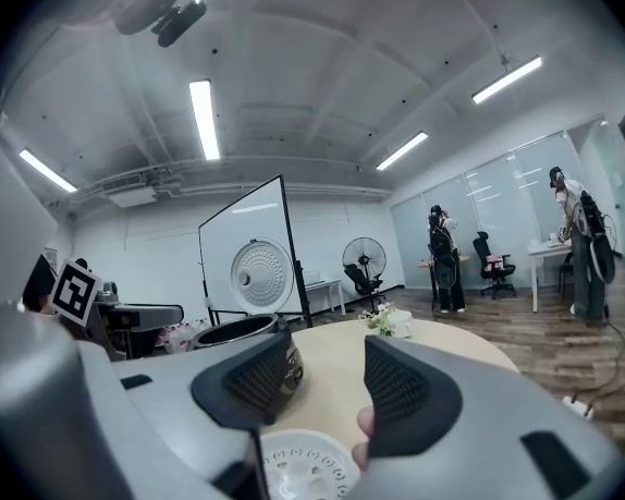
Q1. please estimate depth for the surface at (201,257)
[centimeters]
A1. 154.4 centimeters.

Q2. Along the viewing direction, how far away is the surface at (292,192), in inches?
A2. 134.6 inches.

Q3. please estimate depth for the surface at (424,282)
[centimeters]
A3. 351.7 centimeters.

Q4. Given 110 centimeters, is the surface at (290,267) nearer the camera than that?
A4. Yes.

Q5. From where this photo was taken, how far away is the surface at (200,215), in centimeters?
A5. 300.1 centimeters.

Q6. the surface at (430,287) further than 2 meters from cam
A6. Yes.

